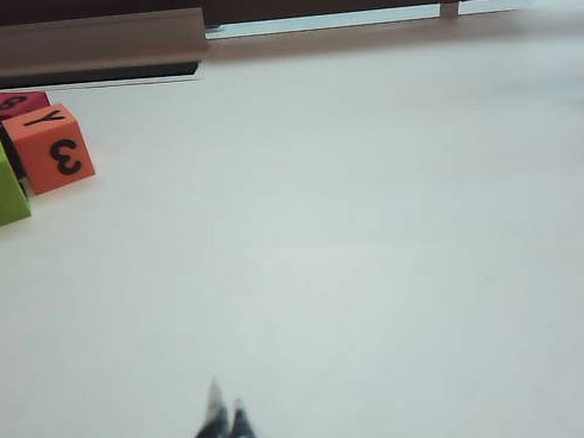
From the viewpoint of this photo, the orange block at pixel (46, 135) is 42 cm away.
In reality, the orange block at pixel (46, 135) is 5 cm wide.
